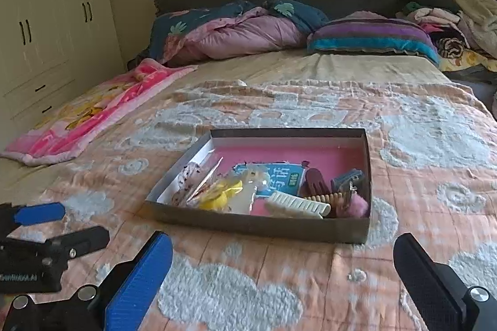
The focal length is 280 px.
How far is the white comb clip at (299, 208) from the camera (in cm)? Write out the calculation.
Physical span ≈ 7.4 cm
Endpoints: (265, 200), (325, 215)
Span in pixels = √((325 − 265)² + (215 − 200)²) = 62 px
Distance = focal length × physical span / span in pixels = 280 × 7.4 / 62 = 33.4 cm
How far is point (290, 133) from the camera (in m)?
0.501
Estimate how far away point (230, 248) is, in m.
0.316
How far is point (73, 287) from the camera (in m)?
0.263
